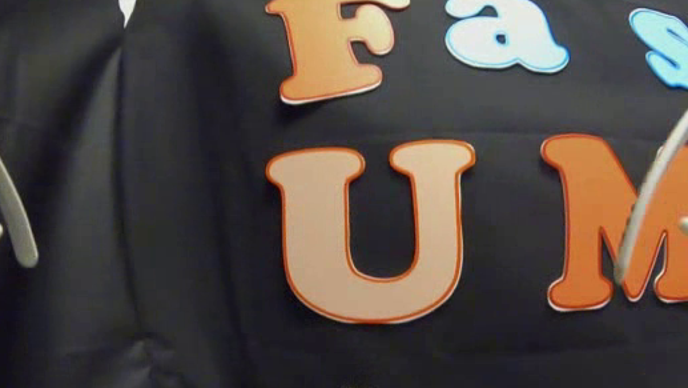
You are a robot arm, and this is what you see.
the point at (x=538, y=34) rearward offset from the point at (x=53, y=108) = 168 mm
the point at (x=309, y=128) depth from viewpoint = 715 mm
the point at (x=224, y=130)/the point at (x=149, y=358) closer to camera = the point at (x=149, y=358)
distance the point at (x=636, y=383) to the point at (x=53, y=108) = 1113 mm
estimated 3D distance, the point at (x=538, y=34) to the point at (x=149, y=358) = 977 mm
